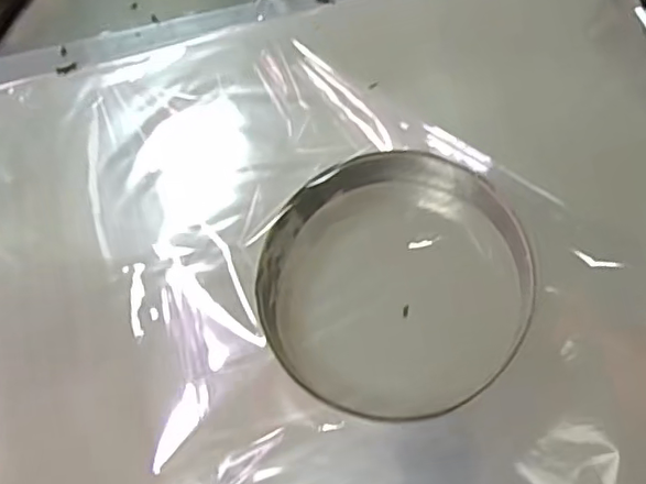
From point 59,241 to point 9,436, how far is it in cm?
14.2

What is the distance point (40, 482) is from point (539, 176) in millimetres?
412

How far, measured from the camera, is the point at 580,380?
44.0 centimetres

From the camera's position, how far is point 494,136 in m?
0.495

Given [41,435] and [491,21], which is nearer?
[41,435]

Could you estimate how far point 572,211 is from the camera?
469mm

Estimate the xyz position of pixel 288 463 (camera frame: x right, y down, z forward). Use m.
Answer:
(-0.021, 0.146, 0.437)

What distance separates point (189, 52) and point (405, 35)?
0.183m

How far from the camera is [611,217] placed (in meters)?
0.468

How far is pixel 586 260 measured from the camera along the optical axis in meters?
0.460

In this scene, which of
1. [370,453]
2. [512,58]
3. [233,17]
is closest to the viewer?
[370,453]

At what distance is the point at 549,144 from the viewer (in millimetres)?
487

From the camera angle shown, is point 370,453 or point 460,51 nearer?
point 370,453

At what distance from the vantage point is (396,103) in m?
0.516

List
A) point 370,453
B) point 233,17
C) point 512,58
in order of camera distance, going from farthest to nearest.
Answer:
point 233,17 > point 512,58 > point 370,453

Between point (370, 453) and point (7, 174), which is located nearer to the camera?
point (370, 453)

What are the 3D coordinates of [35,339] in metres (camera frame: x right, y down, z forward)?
(-0.205, 0.070, 0.494)

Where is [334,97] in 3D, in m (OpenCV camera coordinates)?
(0.010, -0.117, 0.527)

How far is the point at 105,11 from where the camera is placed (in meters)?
0.607

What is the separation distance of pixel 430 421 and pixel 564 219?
0.577ft

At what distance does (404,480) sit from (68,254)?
29.9cm

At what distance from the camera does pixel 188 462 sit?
0.457 m

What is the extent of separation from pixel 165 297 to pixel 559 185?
0.297 meters
